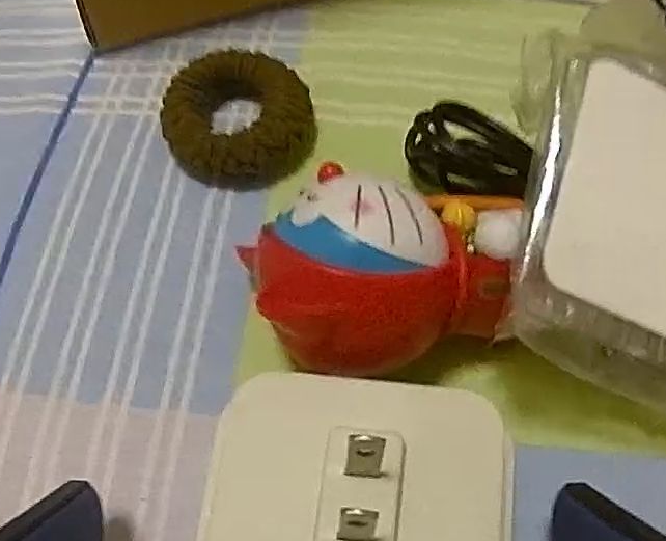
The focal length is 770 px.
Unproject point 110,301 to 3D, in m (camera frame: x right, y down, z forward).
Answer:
(-0.057, 0.008, 0.193)

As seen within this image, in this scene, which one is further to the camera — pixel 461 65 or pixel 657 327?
pixel 461 65

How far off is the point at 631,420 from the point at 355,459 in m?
0.076

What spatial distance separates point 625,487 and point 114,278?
0.136 meters

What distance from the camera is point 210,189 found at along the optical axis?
21.2cm

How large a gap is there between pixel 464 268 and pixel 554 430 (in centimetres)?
4.7

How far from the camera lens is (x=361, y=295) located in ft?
0.486

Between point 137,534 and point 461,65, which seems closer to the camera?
point 137,534

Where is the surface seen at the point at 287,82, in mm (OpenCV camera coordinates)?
(-13, -54, 219)

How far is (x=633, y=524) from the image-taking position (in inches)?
4.47

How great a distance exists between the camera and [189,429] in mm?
174

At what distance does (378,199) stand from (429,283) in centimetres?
2.0

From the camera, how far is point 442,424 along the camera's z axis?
0.474 feet

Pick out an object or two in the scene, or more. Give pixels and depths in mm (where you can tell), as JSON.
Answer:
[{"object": "white plug adapter", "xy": [350, 536], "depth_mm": 128}, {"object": "dark brown hair tie", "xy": [237, 117]}]

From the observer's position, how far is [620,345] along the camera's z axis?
0.479 ft

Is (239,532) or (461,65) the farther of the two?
(461,65)

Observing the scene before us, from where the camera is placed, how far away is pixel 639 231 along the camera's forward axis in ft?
0.484

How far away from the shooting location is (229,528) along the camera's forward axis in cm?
13.2
